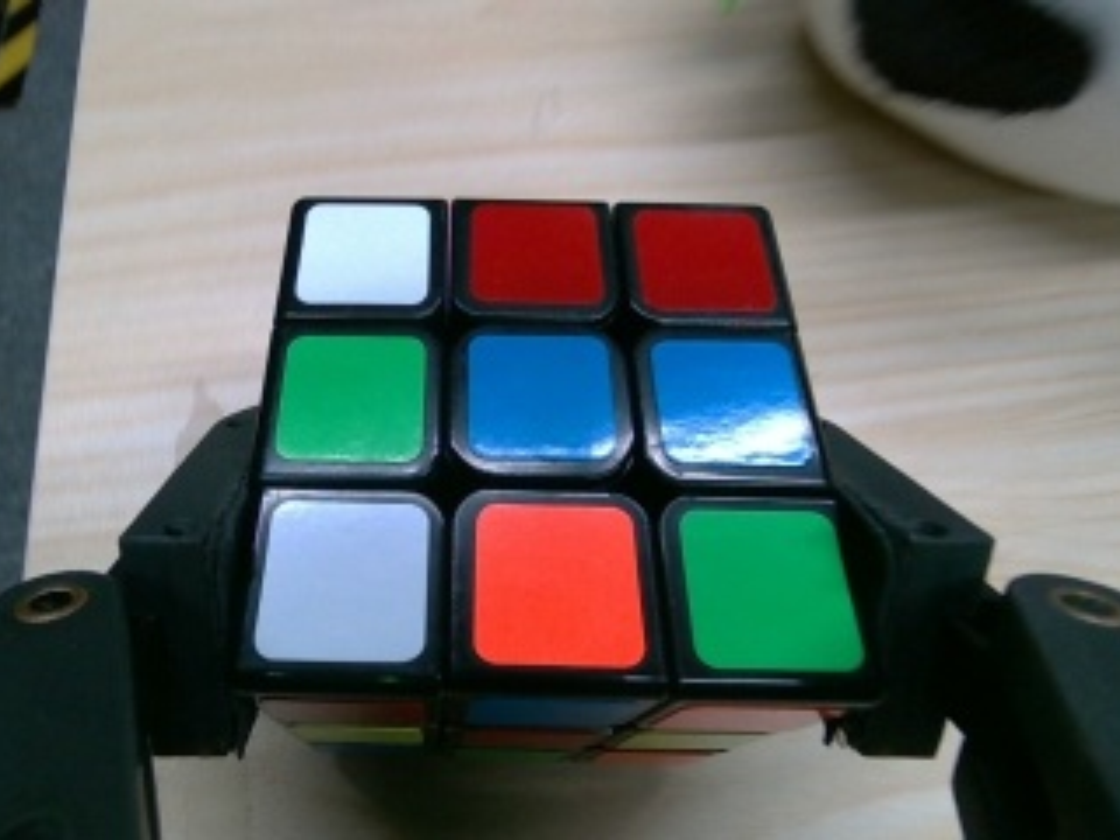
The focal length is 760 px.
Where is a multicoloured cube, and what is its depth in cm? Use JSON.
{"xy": [551, 586], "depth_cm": 6.2}
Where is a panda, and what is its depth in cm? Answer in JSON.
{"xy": [1044, 82], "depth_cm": 12.0}
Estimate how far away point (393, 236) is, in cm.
8.2
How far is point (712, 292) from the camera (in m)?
0.08
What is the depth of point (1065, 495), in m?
0.14
